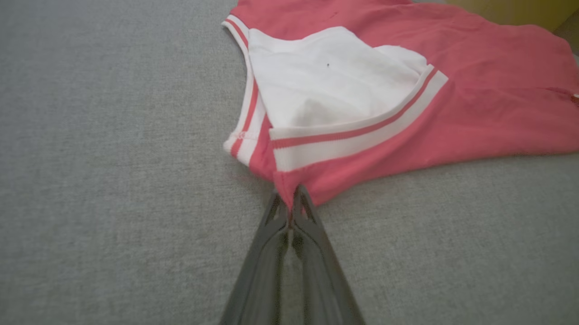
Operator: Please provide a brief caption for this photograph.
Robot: Gripper at a striped garment's edge
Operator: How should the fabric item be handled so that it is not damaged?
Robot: Grip gently and avoid pulling sharply
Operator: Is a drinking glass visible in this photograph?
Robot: No, none is visible.
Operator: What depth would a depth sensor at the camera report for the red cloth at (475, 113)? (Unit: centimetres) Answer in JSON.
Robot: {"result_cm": 17}
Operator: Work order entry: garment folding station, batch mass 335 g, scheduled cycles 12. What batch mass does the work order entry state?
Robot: The work order entry states a batch mass of 335 g.
